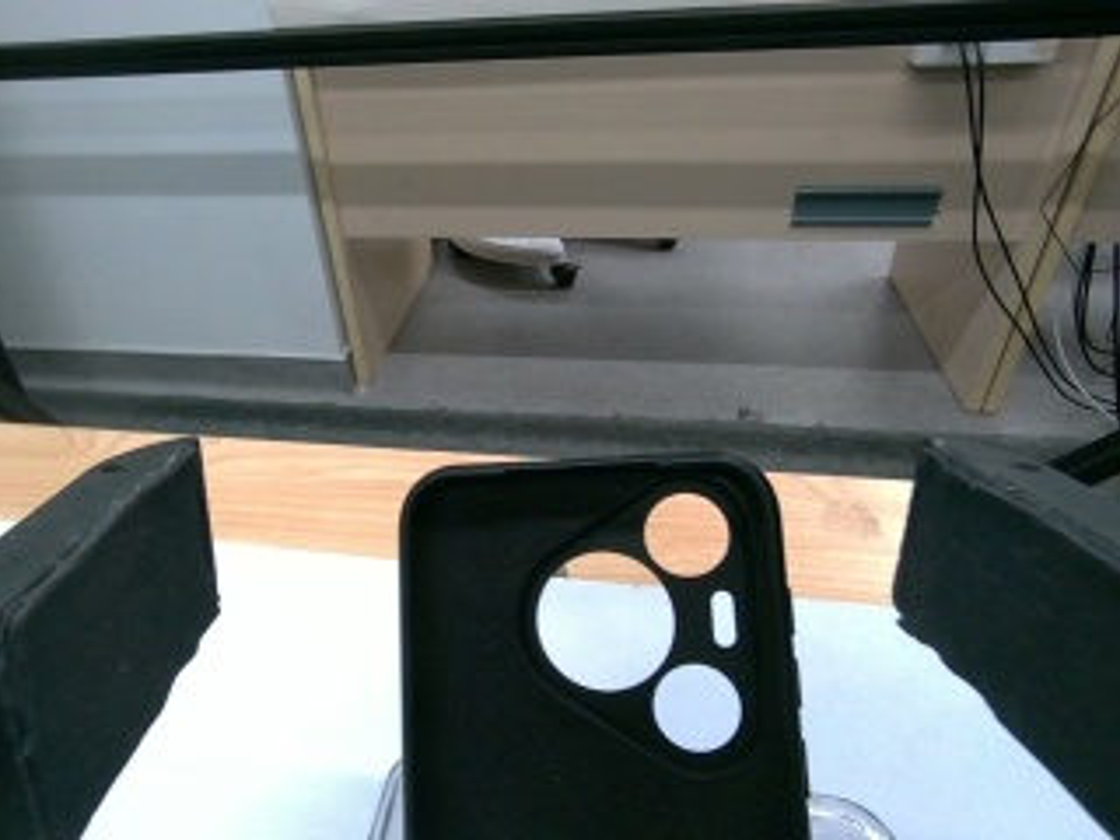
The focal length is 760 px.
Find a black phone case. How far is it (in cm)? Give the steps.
Location: (537, 757)
Endpoints: (404, 649), (789, 649)
Span in pixels = 789 - 404 = 385 px
True span ≈ 7.8 cm
Depth = focal length × true span / span in pixels = 760 × 7.8 / 385 = 15.4 cm
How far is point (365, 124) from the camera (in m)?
1.26
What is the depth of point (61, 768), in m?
0.06
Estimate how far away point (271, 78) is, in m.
1.22
